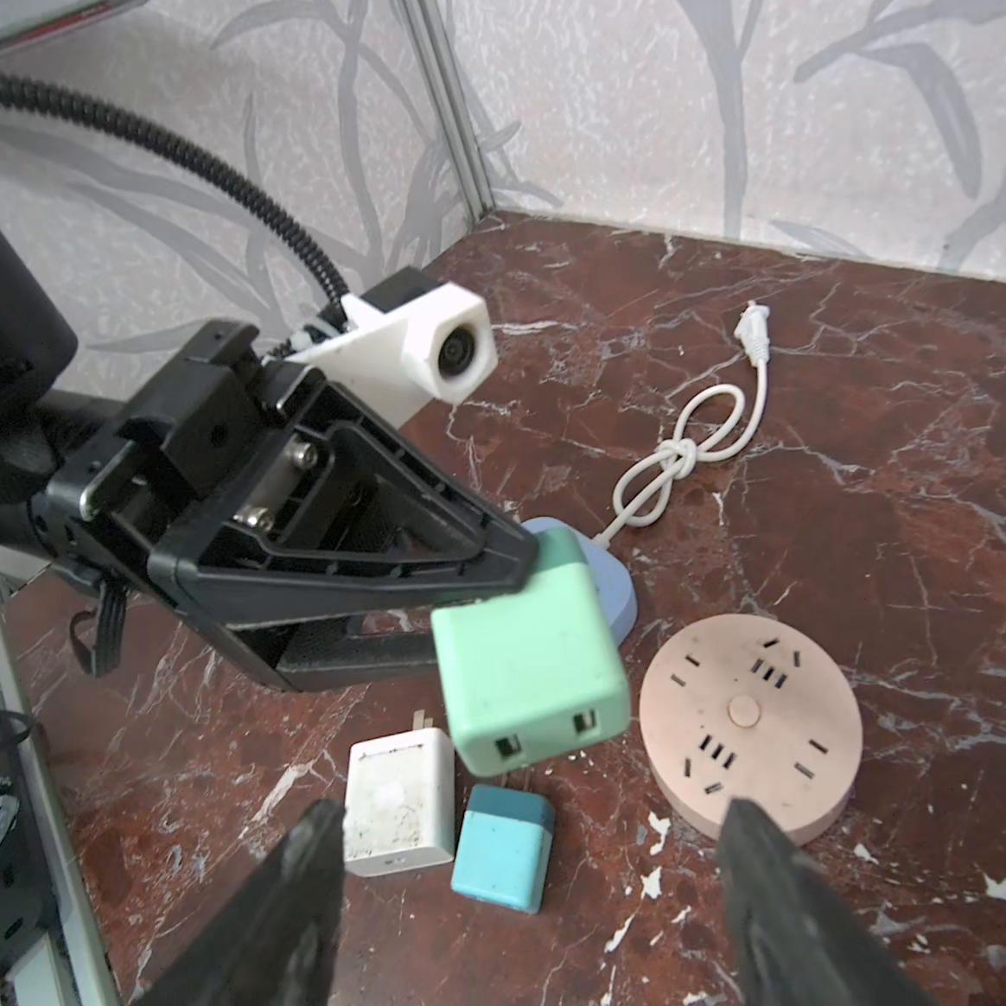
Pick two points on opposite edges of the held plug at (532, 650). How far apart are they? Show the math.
Actual span ≈ 4.0 cm
Edges: (440, 681), (609, 625)
Apparent span = sqrt((609 - 440)^2 + (681 - 625)^2) = 178 px
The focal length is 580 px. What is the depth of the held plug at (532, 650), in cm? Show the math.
Distance = focal length * actual span / apparent span = 580 * 4.0 / 178 = 13.0 cm
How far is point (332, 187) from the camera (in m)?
0.72
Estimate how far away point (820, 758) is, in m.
0.26
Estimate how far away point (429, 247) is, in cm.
85.0
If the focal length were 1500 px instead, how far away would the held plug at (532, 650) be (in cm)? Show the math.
Distance = focal length * actual span / apparent span = 1500 * 4.0 / 178 = 33.7 cm
